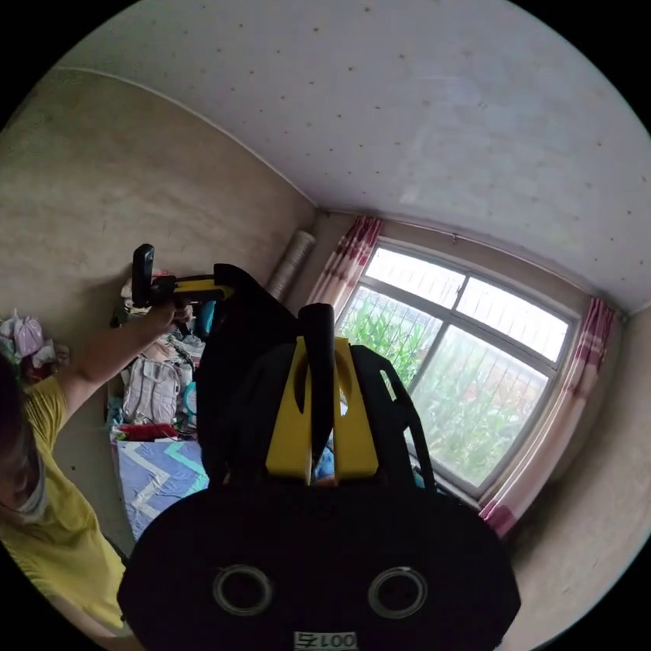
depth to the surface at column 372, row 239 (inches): 103
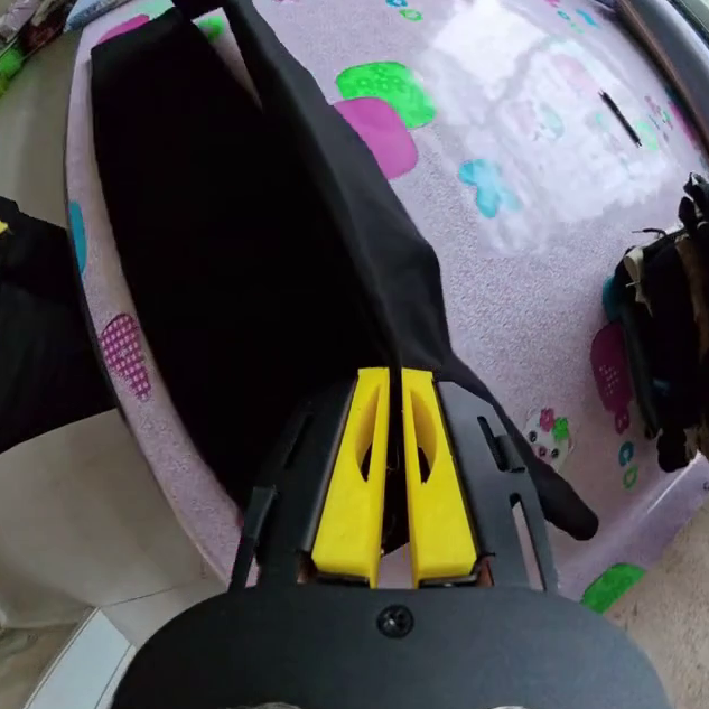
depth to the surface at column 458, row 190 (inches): 14
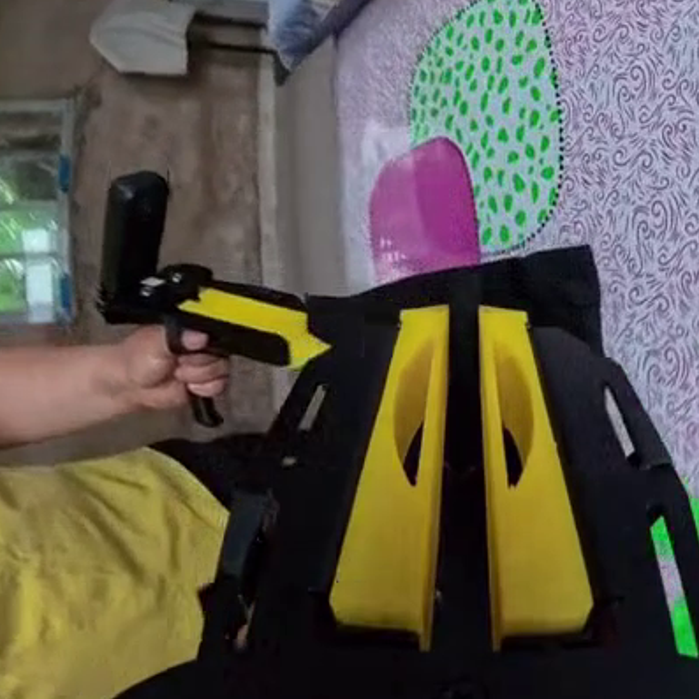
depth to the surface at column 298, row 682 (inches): 2
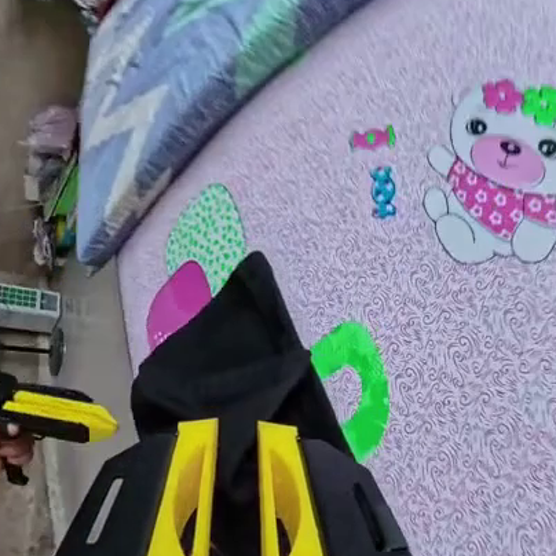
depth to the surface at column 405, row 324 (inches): 10
